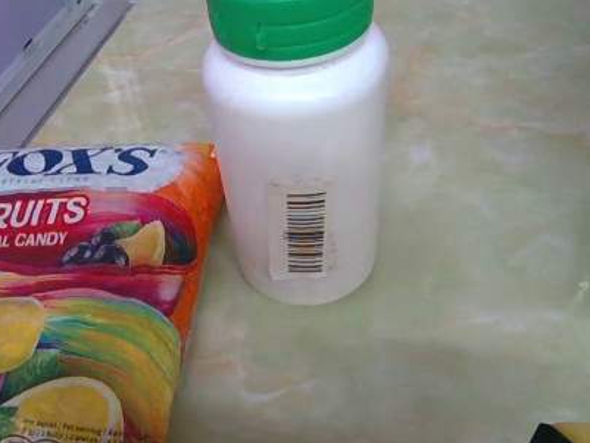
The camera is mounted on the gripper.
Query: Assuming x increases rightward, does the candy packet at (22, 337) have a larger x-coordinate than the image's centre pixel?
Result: no
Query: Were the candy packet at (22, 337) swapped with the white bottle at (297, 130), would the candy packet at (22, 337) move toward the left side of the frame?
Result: no
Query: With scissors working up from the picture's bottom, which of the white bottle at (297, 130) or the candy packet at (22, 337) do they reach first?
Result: the candy packet
